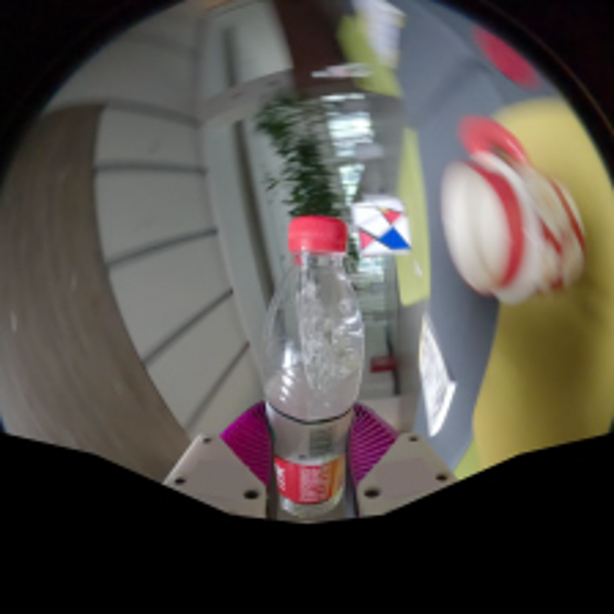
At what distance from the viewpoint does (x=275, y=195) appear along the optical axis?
6686 mm

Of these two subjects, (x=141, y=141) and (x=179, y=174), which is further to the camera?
(x=179, y=174)

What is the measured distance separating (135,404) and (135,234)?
2000mm

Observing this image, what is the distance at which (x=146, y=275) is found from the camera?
248.6 centimetres

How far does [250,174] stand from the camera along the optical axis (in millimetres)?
5334

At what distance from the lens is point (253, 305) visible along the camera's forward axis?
535.3cm

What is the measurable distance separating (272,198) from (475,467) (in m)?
7.305

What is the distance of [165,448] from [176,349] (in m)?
1.407

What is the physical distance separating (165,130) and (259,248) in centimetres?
384.4

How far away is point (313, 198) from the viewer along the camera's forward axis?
348.2 centimetres

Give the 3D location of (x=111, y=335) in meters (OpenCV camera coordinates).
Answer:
(-2.015, 0.303, 1.807)

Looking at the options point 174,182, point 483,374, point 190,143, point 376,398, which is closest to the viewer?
point 483,374

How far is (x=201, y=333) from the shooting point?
3.551 metres

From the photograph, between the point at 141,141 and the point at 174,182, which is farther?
the point at 174,182

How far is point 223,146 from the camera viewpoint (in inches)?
161.83

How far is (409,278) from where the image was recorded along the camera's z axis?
3.285 feet

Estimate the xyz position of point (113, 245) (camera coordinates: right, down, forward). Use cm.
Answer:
(-215.7, -67.8, 192.7)

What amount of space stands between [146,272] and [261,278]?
11.965 feet

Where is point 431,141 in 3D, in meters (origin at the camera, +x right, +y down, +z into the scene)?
(0.280, -0.372, 0.384)

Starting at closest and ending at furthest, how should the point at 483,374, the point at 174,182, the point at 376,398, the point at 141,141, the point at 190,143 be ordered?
the point at 483,374
the point at 141,141
the point at 174,182
the point at 190,143
the point at 376,398

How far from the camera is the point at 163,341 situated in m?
2.710

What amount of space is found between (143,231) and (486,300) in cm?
329.2

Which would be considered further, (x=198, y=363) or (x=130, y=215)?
(x=198, y=363)
